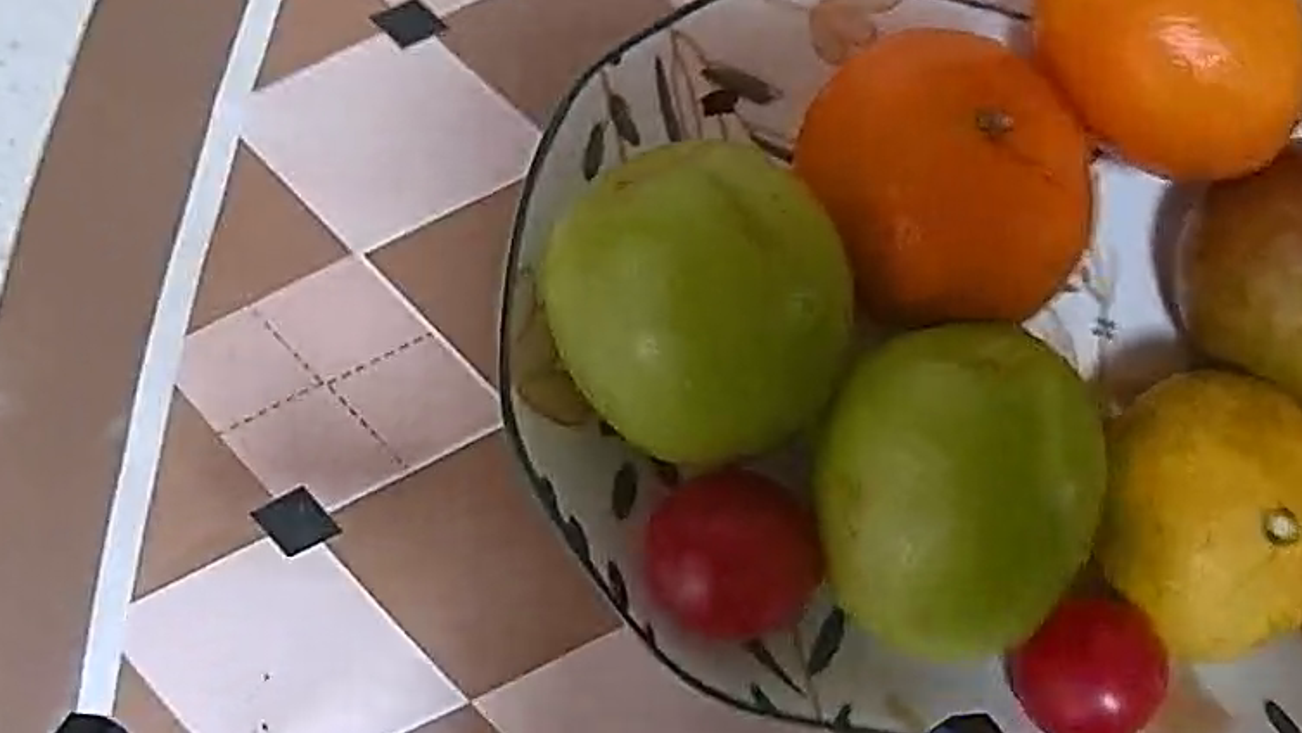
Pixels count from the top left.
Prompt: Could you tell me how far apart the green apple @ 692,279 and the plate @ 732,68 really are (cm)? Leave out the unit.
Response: 7.8

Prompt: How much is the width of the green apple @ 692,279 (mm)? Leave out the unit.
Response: 51

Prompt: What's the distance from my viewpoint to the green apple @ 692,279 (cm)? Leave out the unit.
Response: 16.3

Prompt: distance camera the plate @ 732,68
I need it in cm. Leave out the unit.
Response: 21.6

